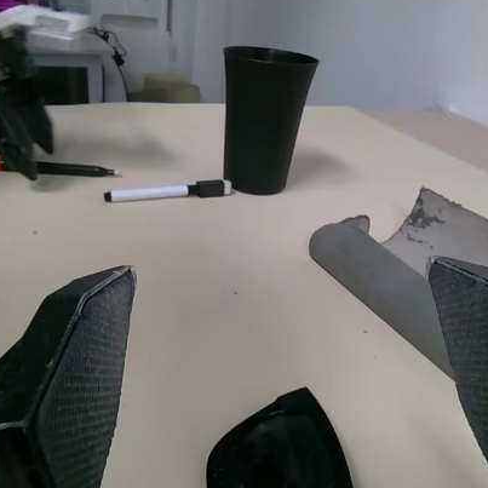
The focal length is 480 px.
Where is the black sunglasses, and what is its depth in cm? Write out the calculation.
Location: (282, 469)
Endpoints: (207, 466), (348, 466)
Size in the image = 348 - 207 = 141 px
Physical size ≈ 5.4 cm
Distance = focal length × physical size / size in the image = 480 × 5.4 / 141 = 18.4 cm
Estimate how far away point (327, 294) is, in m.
0.318
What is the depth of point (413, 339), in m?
0.273
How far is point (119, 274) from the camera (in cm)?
9.5
